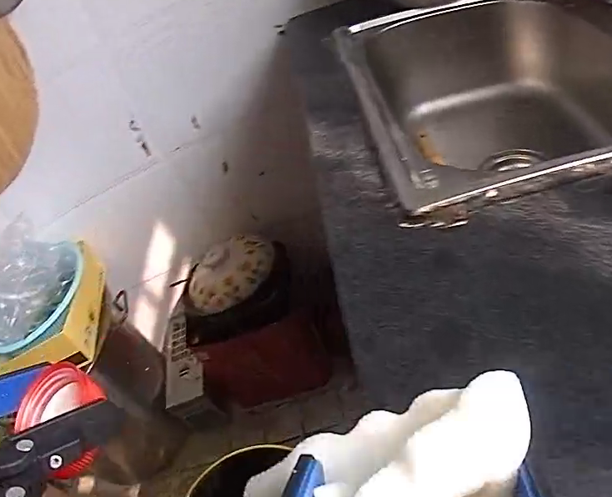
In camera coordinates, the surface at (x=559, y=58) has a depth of 0.67 meters.
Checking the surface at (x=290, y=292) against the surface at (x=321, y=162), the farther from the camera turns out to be the surface at (x=290, y=292).
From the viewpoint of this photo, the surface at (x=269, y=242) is 1.20 meters away.
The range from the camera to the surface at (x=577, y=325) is 0.28 meters.
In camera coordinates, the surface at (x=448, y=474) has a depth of 0.09 meters.
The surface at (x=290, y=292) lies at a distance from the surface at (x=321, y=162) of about 0.67 meters.
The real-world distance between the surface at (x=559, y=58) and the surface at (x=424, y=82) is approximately 0.22 meters.
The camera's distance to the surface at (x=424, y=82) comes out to 0.78 meters.
